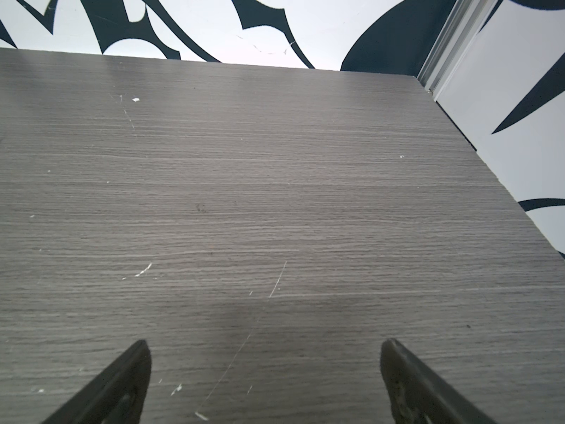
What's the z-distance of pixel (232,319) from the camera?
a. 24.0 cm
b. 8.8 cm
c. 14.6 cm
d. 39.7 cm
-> c. 14.6 cm
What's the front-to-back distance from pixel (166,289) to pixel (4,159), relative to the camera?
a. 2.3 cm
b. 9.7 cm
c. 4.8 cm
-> c. 4.8 cm
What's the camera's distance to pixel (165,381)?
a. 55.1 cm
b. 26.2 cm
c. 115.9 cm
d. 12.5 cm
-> d. 12.5 cm
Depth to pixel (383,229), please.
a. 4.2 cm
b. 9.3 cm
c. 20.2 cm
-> c. 20.2 cm
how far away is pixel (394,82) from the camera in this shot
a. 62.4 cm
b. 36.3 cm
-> b. 36.3 cm
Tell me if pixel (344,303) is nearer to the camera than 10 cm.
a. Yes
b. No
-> b. No
